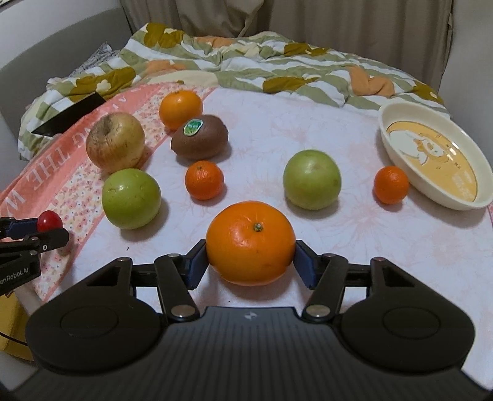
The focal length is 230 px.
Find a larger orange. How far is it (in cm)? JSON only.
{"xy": [250, 238], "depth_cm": 11.7}
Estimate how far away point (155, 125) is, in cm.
30.1
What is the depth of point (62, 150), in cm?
25.8
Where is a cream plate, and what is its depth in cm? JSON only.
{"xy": [440, 159], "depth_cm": 23.6}
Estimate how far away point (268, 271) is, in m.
0.116
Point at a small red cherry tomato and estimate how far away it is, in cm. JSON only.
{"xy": [54, 221], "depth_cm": 15.6}
